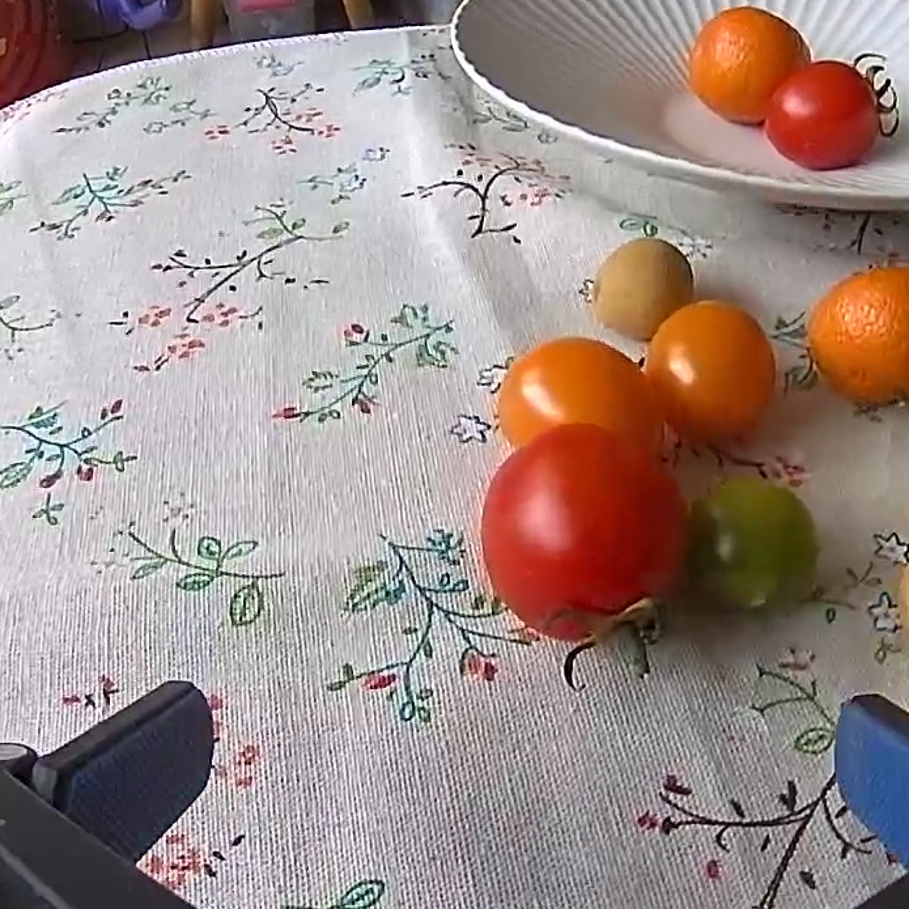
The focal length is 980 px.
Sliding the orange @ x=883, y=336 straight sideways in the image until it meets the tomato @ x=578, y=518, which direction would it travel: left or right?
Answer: Left.
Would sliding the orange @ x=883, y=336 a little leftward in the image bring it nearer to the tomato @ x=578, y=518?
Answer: Yes.
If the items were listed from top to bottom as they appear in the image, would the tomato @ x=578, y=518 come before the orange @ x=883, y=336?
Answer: No.
